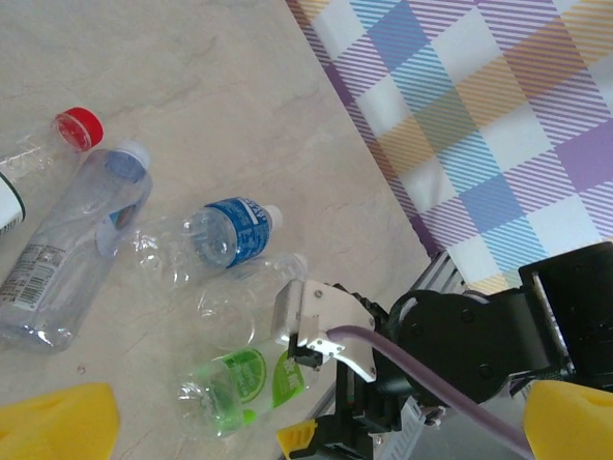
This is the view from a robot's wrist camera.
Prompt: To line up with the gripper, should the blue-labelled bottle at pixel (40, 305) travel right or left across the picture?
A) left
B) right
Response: B

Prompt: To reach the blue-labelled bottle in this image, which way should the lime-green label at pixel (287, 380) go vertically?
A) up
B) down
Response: A

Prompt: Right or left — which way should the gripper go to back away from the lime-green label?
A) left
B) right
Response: B

